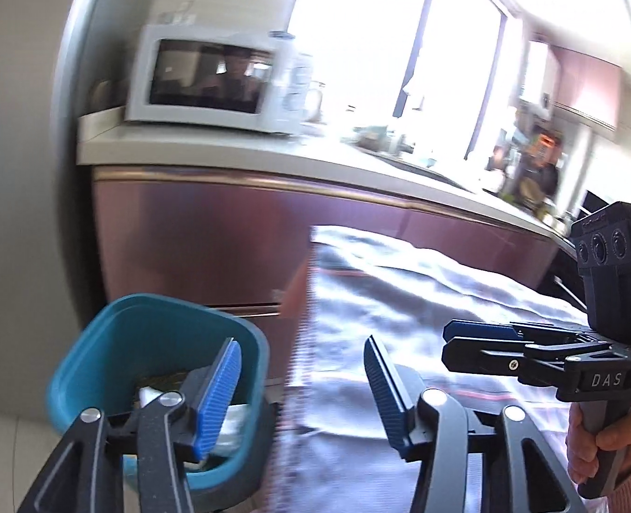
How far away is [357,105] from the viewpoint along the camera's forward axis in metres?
1.094

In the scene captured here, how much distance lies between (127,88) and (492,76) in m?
2.054

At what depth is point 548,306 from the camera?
0.438 metres

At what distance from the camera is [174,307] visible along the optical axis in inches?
11.33

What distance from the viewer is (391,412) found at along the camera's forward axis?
78 millimetres

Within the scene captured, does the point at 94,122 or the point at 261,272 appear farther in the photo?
the point at 261,272

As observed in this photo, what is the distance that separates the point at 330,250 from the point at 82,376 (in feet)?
1.040

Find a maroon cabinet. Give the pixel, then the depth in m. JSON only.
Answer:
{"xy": [204, 247], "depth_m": 0.542}

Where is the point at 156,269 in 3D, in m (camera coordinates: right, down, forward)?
(-0.321, 0.023, 0.519)

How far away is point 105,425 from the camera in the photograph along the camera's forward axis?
0.056 m

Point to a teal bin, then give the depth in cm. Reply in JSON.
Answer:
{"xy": [149, 336], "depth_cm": 29.4}

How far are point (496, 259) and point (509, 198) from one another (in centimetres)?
102.8

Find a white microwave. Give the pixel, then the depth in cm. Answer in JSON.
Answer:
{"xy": [204, 80], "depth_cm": 53.6}

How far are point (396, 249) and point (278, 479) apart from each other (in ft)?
1.151

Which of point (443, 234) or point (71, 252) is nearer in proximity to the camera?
point (71, 252)

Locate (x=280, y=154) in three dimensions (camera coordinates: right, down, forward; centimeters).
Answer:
(-6.4, -19.1, 51.1)

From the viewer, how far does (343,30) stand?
991mm

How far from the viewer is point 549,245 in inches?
52.16

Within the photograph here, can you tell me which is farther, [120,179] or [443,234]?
[443,234]

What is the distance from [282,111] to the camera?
657mm
